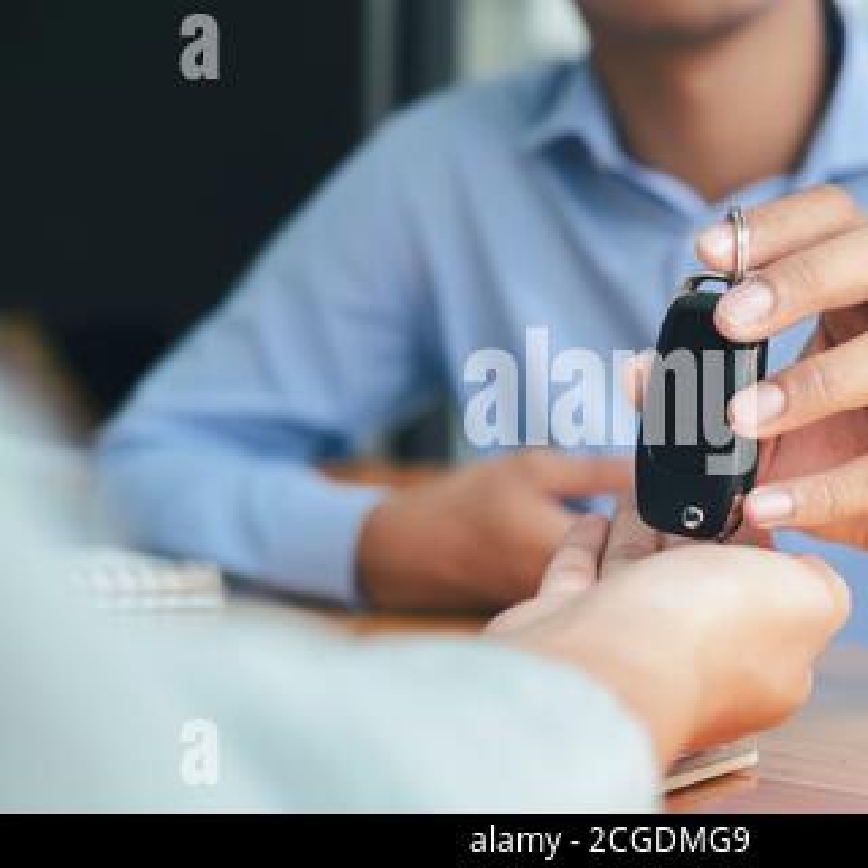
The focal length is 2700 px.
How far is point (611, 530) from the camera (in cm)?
82.1
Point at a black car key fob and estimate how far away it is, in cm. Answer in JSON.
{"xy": [695, 421], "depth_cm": 80.4}
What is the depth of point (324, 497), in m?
1.210
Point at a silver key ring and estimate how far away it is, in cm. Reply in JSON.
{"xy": [741, 245], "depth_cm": 81.2}
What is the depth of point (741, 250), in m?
0.812
